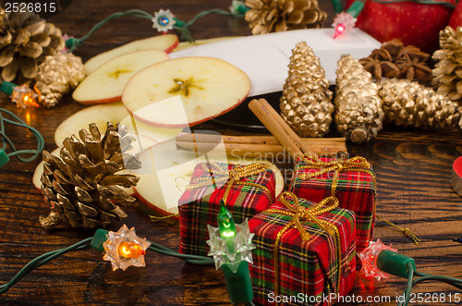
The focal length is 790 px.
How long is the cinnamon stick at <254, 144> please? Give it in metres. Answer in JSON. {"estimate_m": 0.085}
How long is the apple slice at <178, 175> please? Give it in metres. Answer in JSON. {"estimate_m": 0.063}
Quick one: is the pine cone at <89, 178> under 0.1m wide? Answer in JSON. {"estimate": true}
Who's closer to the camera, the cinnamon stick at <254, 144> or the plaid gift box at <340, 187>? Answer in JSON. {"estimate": "plaid gift box"}
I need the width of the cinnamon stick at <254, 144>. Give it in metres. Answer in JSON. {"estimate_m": 0.010}
